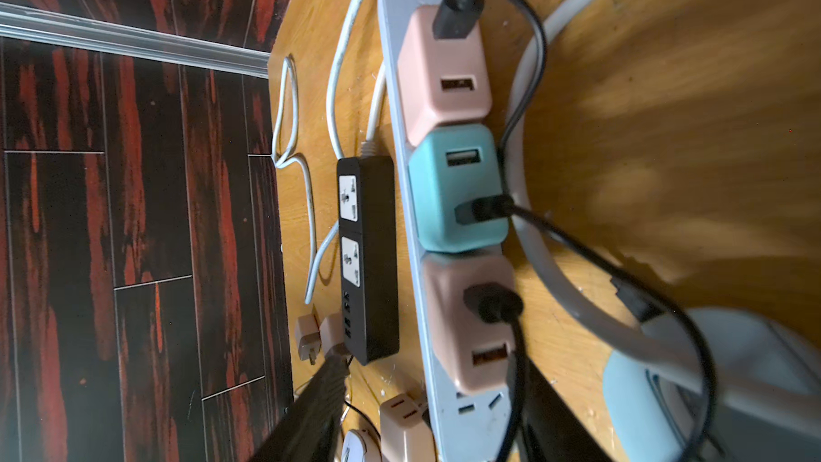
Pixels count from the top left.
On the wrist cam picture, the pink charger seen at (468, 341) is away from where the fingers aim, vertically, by 0.8 cm up.
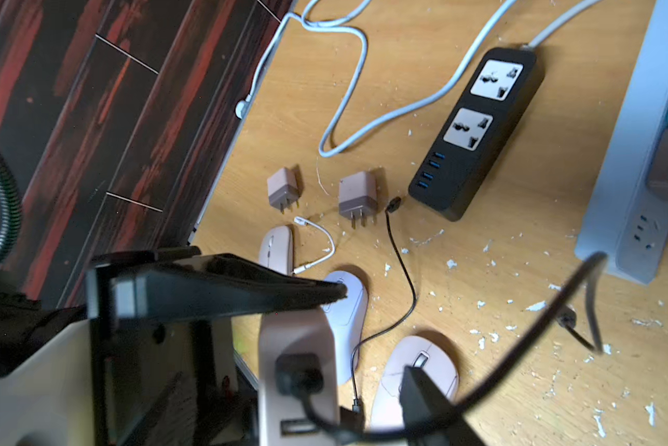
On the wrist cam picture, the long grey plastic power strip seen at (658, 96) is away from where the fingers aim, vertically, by 3.5 cm up.
